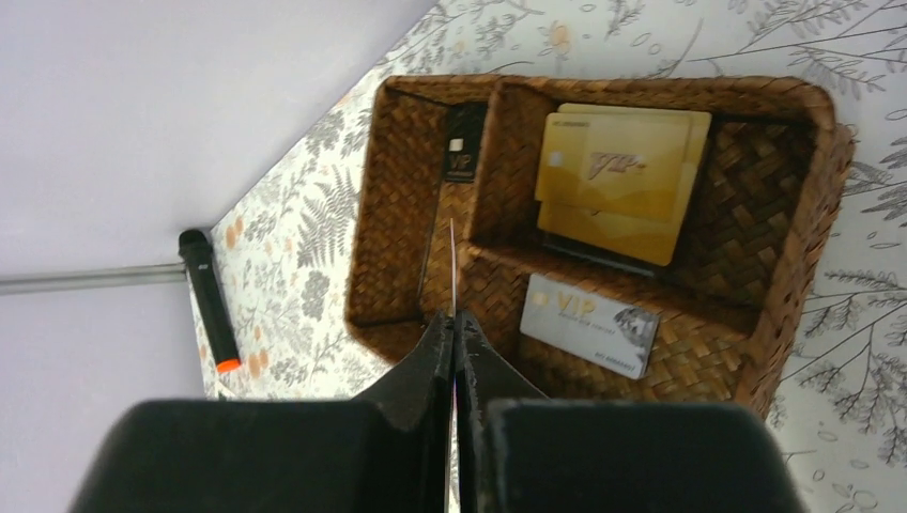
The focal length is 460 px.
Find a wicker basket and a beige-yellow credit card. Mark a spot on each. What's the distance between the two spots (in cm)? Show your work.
Wicker basket: pixel (725, 294), depth ≈ 24.4 cm
Beige-yellow credit card: pixel (612, 155), depth ≈ 25.8 cm
Gap across the image ≈ 9.5 cm
Depth gap = 25.8 - 24.4 = 1.4 cm
Straight-line distance = √(gap across the image² + depth gap²) = √(9.5² + 1.4²) = 9.6 cm
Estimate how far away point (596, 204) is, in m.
0.267
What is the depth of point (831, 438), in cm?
21.8
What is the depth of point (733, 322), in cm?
18.9
